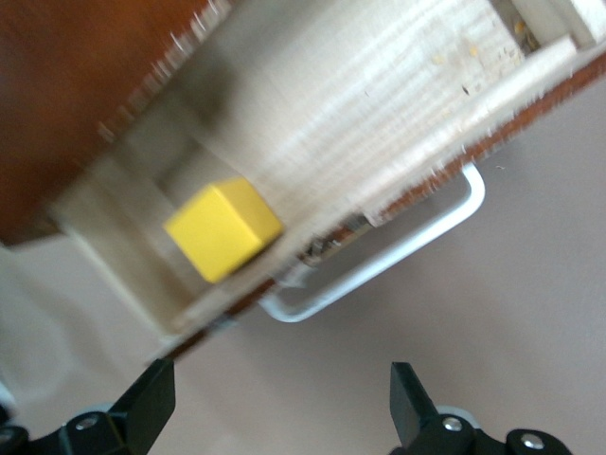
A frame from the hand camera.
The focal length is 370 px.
### Does shifting the gripper rightward move it away from the handle? Return a boolean.
false

### Are the gripper's fingertips right or left of the yellow block at pixel (225, 223) from this viewpoint?
right

